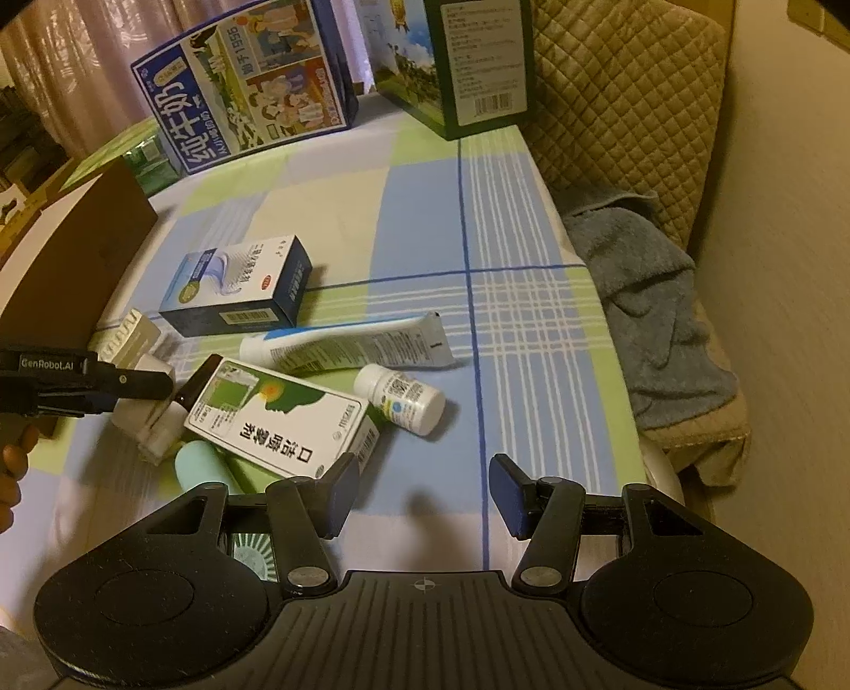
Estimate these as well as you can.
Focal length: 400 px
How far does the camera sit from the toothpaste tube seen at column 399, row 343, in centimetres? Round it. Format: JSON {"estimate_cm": 23}
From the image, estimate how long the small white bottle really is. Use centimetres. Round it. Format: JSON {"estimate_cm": 5}
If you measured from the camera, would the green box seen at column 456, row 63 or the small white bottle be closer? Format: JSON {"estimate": "small white bottle"}
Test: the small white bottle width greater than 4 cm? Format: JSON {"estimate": false}
